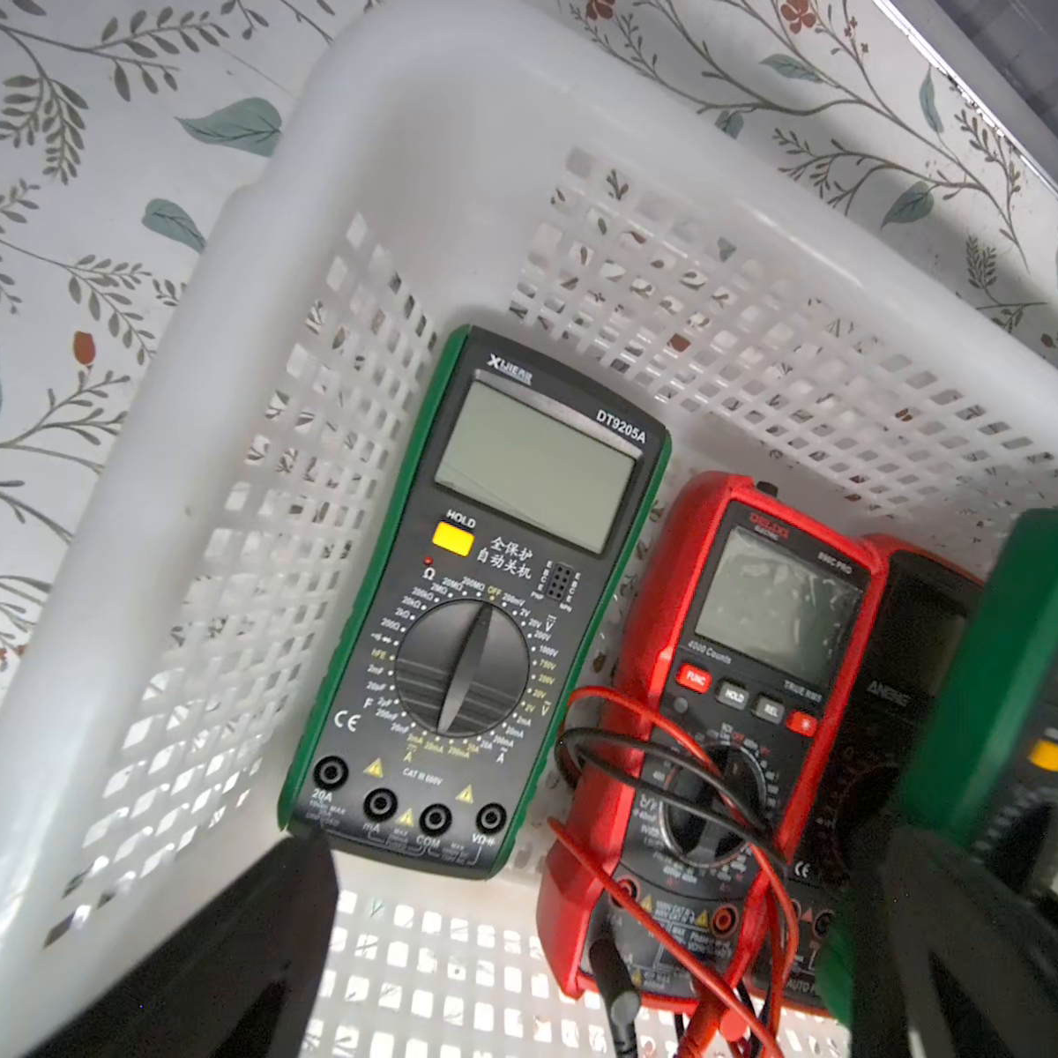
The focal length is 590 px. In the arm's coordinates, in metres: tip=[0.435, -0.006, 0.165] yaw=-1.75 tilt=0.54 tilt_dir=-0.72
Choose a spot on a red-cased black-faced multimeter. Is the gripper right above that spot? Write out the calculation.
Red-cased black-faced multimeter: at (758, 589)
Going straight down, the gripper lands at: (504, 681)
Offset right in the image ≈ 0.086 m
Offset up in the image ≈ 0.028 m
Image right, in the arm's axes = (cos(yaw), sin(yaw)) = (cos(-1.75), sin(-1.75)) = (-0.178, -0.984)
Image up, in the arm's axes = (-sin(yaw), cos(yaw)) = (0.984, -0.178)
Move = offset right * image right + offset up * image up = 0.086 * (-0.178, -0.984) + 0.028 * (0.984, -0.178) = (0.012, -0.090) m
Goal = tip + move = (0.435, -0.006) + (0.012, -0.090) = (0.447, -0.096) m
Length of the move = sqrt(0.012^2 + (-0.090)^2) = 0.091 m
Lined up (within 0.02 m)? 0.091 >= 0.02, so no
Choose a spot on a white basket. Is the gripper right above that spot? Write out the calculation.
White basket: at (488, 182)
Going straight down, the gripper lands at: (504, 681)
Offset right in the image ≈ -0.010 m
Offset up in the image ≈ 0.132 m
Image right, in the arm's axes = (cos(yaw), sin(yaw)) = (cos(-1.75), sin(-1.75)) = (-0.178, -0.984)
Image up, in the arm's axes = (-sin(yaw), cos(yaw)) = (0.984, -0.178)
Move = offset right * image right + offset up * image up = -0.010 * (-0.178, -0.984) + 0.132 * (0.984, -0.178) = (0.132, -0.014) m
Goal = tip + move = (0.435, -0.006) + (0.132, -0.014) = (0.567, -0.020) m
Length of the move = sqrt(0.132^2 + (-0.014)^2) = 0.133 m
Lined up (within 0.02 m)? 0.133 >= 0.02, so no
